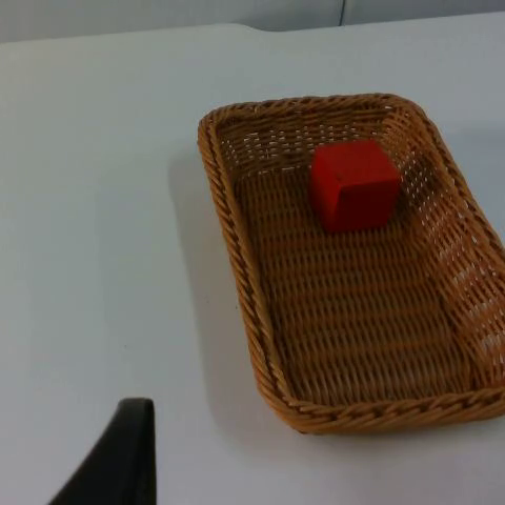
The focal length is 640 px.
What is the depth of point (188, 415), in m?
0.429
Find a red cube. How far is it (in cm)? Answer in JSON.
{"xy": [354, 188], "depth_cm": 47.6}
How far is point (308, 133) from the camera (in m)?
0.554
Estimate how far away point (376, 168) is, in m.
0.484
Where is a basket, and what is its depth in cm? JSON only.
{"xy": [375, 326], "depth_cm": 45.8}
